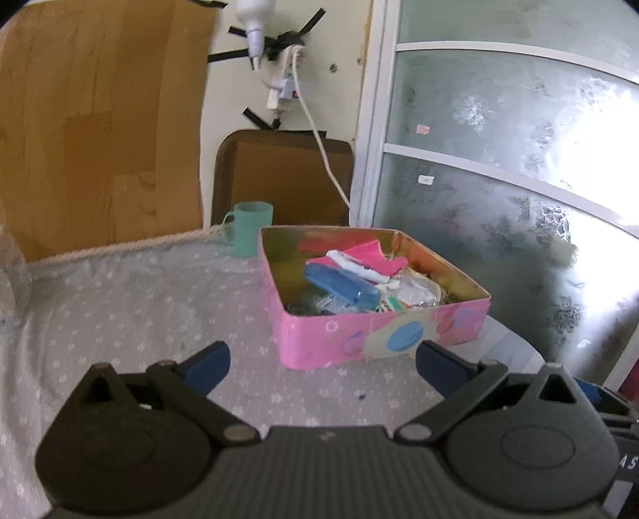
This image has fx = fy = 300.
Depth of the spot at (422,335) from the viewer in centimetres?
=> 34.5 centimetres
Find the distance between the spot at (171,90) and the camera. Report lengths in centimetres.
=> 39.9 centimetres
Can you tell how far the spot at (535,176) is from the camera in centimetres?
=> 42.7 centimetres
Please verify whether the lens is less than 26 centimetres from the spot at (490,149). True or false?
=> false
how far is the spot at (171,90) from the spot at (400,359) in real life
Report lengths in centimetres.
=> 56.4 centimetres
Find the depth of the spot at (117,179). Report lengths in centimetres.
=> 40.7 centimetres
